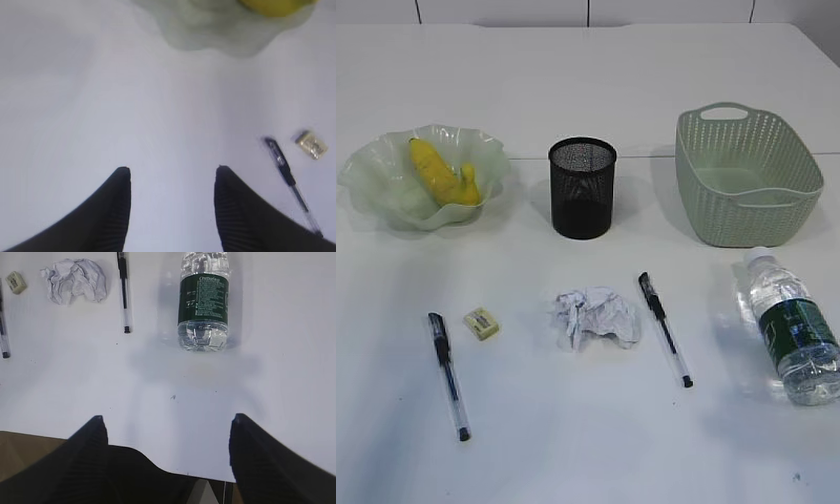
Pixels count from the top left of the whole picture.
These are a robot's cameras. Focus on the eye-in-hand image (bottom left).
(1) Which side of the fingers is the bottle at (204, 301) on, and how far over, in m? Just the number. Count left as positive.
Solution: -0.046
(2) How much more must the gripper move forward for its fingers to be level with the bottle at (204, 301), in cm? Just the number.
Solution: 19.4
